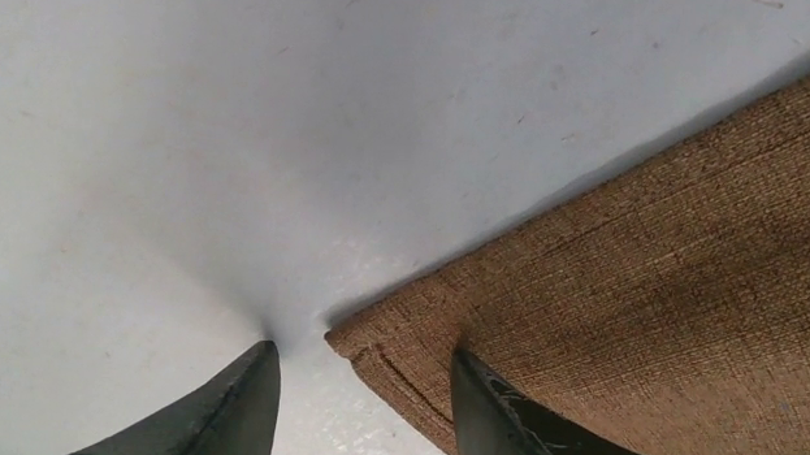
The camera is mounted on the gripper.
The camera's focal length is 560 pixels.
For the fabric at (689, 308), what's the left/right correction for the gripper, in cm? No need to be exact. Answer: 8 centimetres to the right.
